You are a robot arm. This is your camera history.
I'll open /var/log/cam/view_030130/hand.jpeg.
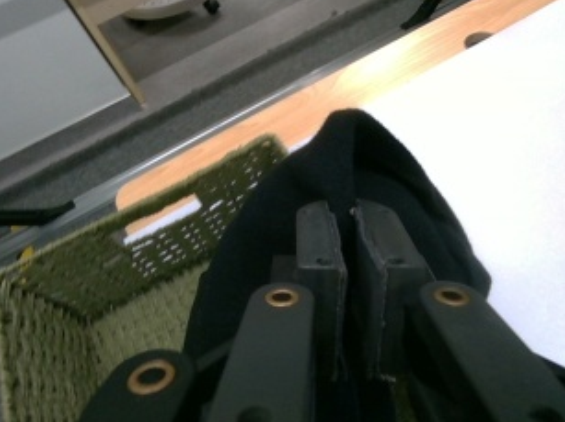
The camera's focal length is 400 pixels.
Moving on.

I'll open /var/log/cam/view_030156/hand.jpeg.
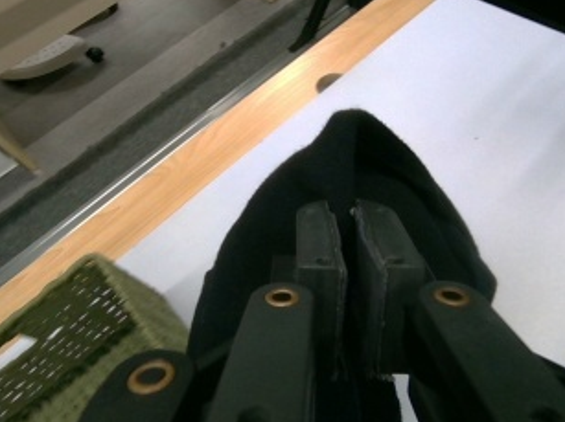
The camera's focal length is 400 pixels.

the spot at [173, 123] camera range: 1.43 m.
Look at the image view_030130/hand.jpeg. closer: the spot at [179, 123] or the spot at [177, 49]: The spot at [179, 123].
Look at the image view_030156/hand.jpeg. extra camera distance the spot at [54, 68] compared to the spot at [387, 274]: 1.51 m.
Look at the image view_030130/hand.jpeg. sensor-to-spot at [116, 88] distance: 1.40 m.
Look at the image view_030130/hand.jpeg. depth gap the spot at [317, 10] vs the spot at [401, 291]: 1.54 m.
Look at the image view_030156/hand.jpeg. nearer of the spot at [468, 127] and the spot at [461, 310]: The spot at [461, 310].
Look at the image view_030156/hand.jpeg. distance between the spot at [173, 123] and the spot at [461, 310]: 1.46 m.
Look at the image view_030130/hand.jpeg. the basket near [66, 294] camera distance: 0.37 m.
